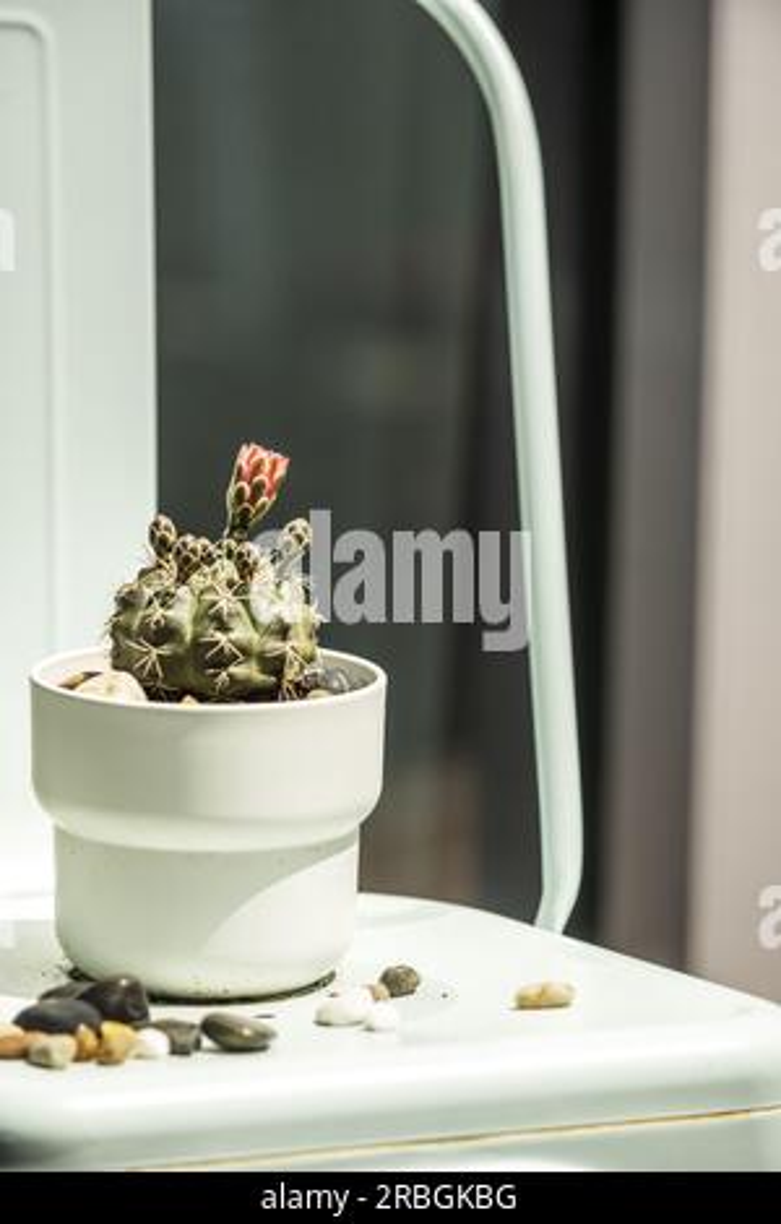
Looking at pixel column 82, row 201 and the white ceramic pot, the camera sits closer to the white ceramic pot.
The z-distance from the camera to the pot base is 78.8 centimeters.
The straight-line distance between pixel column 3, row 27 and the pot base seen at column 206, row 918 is 27.1 centimeters.
